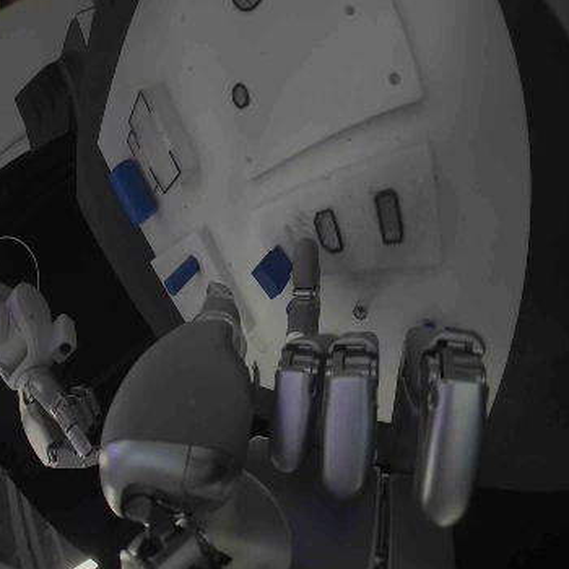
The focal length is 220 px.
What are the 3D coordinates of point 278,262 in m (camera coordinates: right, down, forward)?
(-0.004, -0.013, 0.158)

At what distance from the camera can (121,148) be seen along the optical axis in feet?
0.695

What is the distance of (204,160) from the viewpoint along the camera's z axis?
0.544ft

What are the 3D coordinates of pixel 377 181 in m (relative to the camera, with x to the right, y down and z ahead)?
(0.047, -0.042, 0.104)

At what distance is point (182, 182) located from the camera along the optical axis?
0.192m

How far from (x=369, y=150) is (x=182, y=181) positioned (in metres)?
0.163

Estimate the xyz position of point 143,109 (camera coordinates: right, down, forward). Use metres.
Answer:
(-0.110, -0.119, 0.139)

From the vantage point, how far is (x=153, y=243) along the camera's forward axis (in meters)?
0.286

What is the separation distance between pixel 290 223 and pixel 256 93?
0.225ft

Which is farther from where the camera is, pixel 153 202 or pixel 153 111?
pixel 153 202

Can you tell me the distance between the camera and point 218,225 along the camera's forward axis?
19.8cm

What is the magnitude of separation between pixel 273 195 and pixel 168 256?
0.566 ft

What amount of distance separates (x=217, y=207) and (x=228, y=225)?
1.6cm

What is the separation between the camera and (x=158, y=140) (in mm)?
153

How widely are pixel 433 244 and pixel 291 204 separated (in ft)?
0.277

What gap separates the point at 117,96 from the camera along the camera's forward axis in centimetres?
17.1

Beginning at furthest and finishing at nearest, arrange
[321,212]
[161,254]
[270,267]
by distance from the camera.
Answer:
[161,254]
[270,267]
[321,212]

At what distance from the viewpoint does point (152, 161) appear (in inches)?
6.79

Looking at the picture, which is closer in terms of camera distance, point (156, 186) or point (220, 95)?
point (220, 95)

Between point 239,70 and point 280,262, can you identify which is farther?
point 280,262

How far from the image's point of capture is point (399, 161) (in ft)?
0.306

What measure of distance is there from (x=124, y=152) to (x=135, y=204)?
6.6 centimetres

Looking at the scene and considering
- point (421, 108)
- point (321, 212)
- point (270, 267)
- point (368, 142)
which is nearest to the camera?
point (421, 108)
